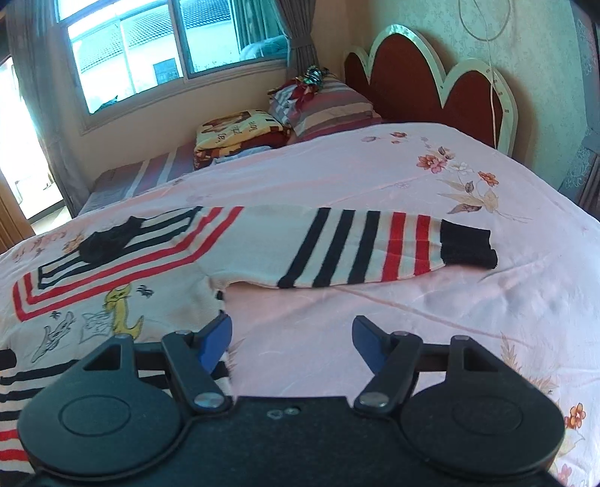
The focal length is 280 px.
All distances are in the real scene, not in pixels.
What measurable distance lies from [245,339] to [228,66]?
203.5 centimetres

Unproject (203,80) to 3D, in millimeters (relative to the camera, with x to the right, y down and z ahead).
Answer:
(-639, -1227, 1593)

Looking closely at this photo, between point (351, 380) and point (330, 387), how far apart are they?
20 millimetres

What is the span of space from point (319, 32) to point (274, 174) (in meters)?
1.756

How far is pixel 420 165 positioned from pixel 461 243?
23.9 cm

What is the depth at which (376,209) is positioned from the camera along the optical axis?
0.406 m

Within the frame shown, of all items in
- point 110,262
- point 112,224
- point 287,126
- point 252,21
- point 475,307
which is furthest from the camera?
point 252,21

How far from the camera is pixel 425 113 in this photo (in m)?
1.158

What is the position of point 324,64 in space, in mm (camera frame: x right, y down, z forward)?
(216, -1405, 1682)

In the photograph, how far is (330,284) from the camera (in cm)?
31.2

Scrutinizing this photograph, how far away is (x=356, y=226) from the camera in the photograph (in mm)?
382

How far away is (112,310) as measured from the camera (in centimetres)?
31.7

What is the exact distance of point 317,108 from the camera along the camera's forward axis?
1.251 m

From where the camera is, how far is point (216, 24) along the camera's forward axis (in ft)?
5.837

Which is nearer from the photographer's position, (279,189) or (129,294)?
(129,294)

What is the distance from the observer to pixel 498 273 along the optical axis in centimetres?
28.1

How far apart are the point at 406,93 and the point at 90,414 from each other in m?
1.626

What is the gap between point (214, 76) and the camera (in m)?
1.597

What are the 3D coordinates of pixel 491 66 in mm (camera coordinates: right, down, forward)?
(743, -718, 663)

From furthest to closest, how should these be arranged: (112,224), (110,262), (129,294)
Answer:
(112,224), (110,262), (129,294)

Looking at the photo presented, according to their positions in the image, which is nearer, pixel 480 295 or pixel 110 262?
pixel 480 295

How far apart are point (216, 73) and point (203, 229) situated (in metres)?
1.761

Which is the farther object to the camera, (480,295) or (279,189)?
(279,189)
